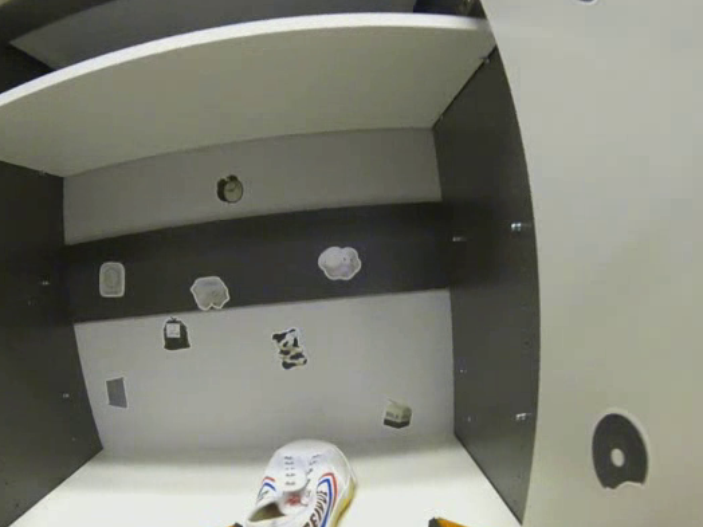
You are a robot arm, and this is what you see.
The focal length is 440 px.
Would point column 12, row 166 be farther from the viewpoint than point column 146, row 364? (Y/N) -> N.
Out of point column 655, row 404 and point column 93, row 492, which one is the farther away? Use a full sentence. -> Given point column 655, row 404 and point column 93, row 492, the farther one from the lens is point column 93, row 492.
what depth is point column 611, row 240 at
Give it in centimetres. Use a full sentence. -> Seen from the camera, point column 611, row 240 lies at a depth of 16.6 cm.
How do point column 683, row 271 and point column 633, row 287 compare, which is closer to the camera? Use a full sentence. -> Of point column 683, row 271 and point column 633, row 287, the lower depth value goes to point column 683, row 271.
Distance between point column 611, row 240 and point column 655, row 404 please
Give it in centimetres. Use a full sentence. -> The direct distance between point column 611, row 240 and point column 655, row 404 works out to 8.2 cm.
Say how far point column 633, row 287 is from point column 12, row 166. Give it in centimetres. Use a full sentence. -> Point column 633, row 287 and point column 12, row 166 are 58.0 cm apart.
